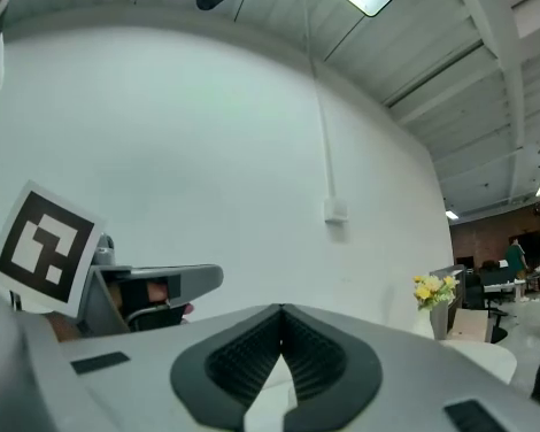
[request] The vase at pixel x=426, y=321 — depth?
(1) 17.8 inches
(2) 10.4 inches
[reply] (1) 17.8 inches
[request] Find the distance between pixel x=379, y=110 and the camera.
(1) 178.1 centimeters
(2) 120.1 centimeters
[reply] (2) 120.1 centimeters
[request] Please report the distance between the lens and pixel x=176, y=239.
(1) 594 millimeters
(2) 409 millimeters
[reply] (2) 409 millimeters
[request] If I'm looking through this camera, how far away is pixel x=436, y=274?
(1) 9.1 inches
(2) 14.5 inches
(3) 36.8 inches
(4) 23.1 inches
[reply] (3) 36.8 inches
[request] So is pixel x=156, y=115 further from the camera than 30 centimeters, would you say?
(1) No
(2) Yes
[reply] (2) Yes
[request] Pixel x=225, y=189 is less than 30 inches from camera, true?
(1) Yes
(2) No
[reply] (1) Yes
